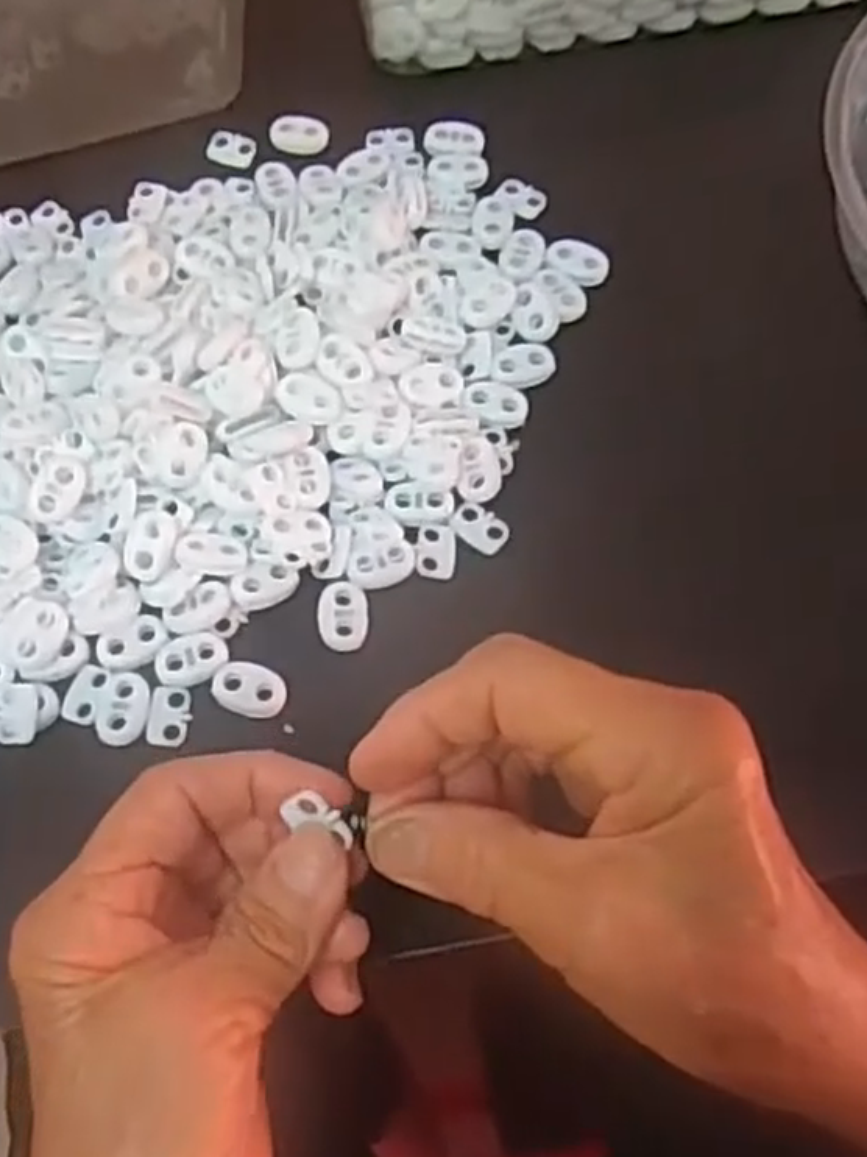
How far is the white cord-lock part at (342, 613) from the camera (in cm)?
33.0
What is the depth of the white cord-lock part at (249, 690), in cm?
32.2
